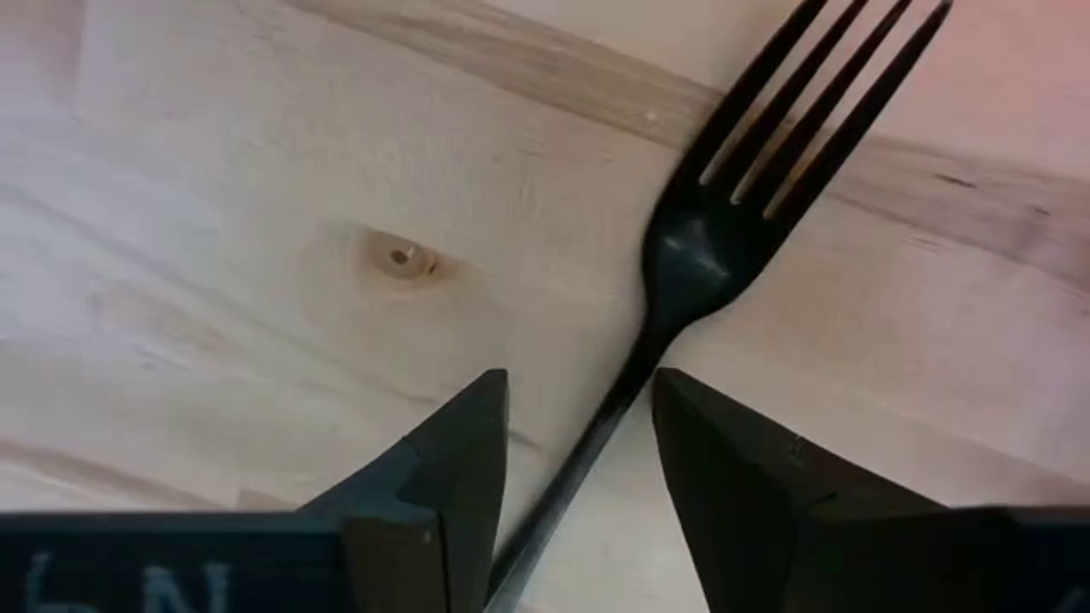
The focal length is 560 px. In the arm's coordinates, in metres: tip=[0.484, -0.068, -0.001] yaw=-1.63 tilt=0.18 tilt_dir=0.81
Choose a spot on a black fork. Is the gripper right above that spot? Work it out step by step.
Black fork: pixel (716, 256)
Where the gripper would land: (596, 394)
Error right in the image ≈ 0.019 m
Error up in the image ≈ 0.029 m
Image right, in the arm's axes = (cos(yaw), sin(yaw)) = (cos(-1.63), sin(-1.63)) = (-0.059, -0.998)
Image up, in the arm's axes = (-sin(yaw), cos(yaw)) = (0.998, -0.059)
Move = error right × image right + error up × image up = 0.019 × (-0.059, -0.998) + 0.029 × (0.998, -0.059) = (0.028, -0.021) m
Goal = tip + move = (0.484, -0.068) + (0.028, -0.021) = (0.512, -0.089) m
Distance to move = √(0.028² + (-0.021)²) = 0.035 m
Lined up (within 0.02 m)? 0.035 ≥ 0.02, so no
